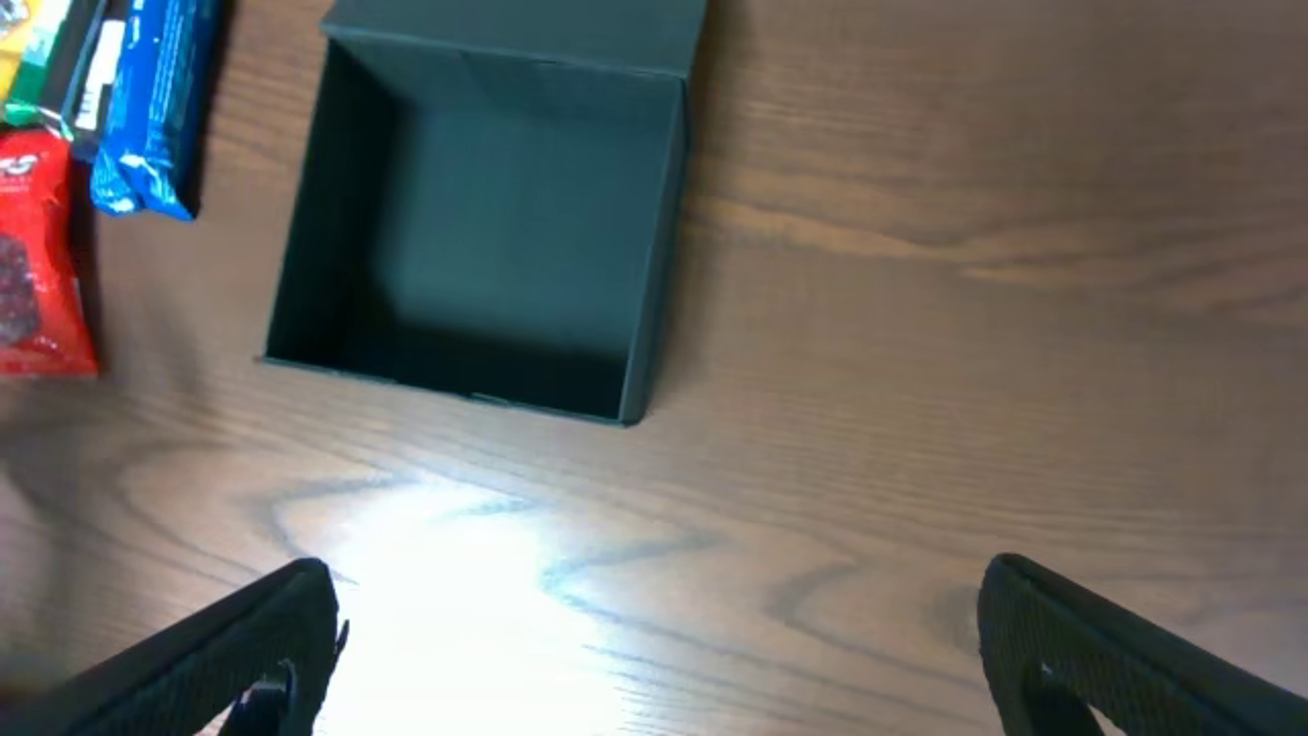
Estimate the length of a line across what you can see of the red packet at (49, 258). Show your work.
True size: about 15.6 cm
Edges: (49, 135), (49, 375)
Size in pixels = 375 - 135 = 240 px
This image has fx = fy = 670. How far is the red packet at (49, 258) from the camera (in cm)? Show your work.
Distance from the camera = focal length * true size / size in pixels = 670 * 15.6 / 240 = 43.5 cm
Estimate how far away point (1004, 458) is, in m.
0.38
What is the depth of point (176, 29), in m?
0.42
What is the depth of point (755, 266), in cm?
40.3
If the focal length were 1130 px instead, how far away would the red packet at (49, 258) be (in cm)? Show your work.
Distance from the camera = focal length * true size / size in pixels = 1130 * 15.6 / 240 = 73.5 cm
